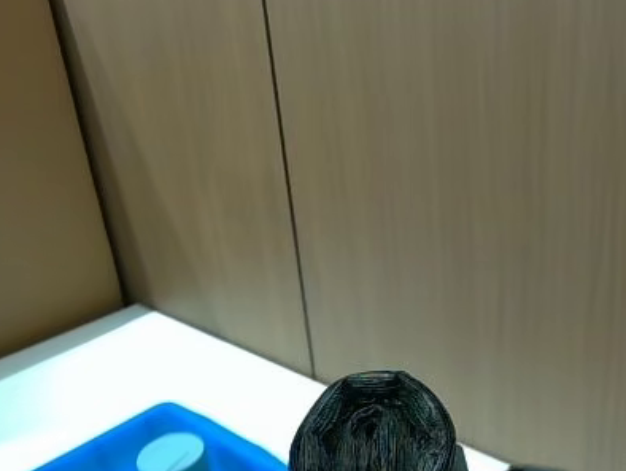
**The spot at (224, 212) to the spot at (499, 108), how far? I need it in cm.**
about 37.3 cm

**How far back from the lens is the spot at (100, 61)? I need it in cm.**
about 81.0 cm

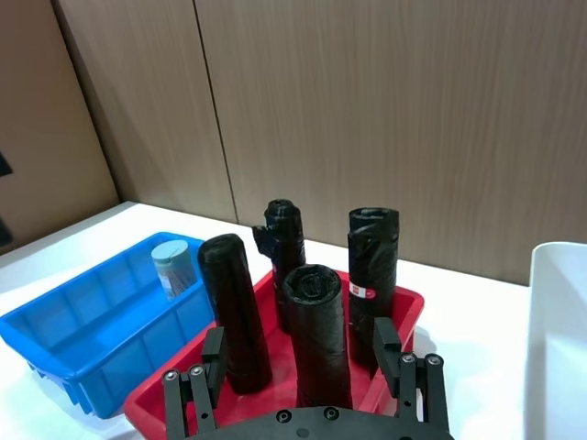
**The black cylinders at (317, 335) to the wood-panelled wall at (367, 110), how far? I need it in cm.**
about 34.2 cm

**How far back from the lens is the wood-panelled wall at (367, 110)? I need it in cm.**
about 48.6 cm

